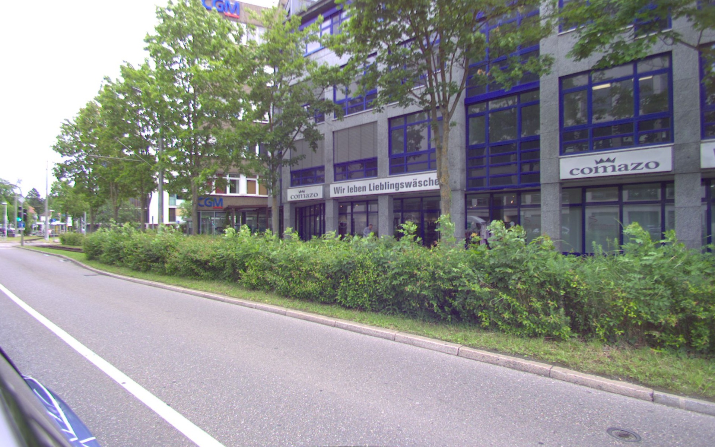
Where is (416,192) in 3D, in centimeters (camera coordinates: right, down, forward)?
(295, -135, 1703)

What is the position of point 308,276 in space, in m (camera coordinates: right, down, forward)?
(-0.88, 1.05, 7.46)

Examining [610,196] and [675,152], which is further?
[610,196]

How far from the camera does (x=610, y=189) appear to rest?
14.8 m

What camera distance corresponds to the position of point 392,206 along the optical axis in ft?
60.2

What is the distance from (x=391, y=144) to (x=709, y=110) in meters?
11.3

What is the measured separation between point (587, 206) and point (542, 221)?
1.75 m

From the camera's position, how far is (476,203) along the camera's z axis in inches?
861

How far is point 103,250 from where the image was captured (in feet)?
51.6

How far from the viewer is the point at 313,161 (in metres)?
21.7

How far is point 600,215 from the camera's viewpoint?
48.3 feet

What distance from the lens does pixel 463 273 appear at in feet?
16.9

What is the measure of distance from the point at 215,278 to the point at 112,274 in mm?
5944

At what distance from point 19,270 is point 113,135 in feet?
51.5

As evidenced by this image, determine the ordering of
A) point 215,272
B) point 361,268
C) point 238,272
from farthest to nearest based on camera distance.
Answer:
point 215,272 → point 238,272 → point 361,268

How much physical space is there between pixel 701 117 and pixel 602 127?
2.41 meters

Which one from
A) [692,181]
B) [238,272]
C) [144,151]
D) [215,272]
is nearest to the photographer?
[238,272]

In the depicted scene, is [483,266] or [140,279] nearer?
[483,266]

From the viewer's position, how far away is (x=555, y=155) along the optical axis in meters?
13.3

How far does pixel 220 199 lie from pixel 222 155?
10.9 m

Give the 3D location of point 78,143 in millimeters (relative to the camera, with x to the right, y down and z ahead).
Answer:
(-24916, -6971, 33905)

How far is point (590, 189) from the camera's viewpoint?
50.1 feet

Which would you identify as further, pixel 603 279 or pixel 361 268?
pixel 361 268
